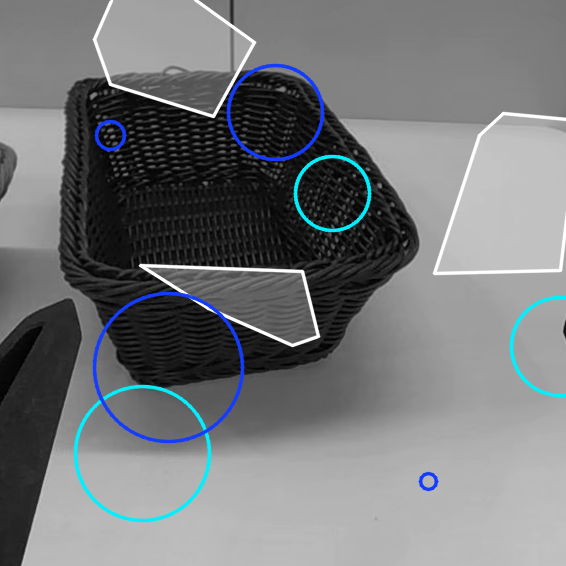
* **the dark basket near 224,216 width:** 198 mm
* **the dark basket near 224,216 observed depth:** 538 mm
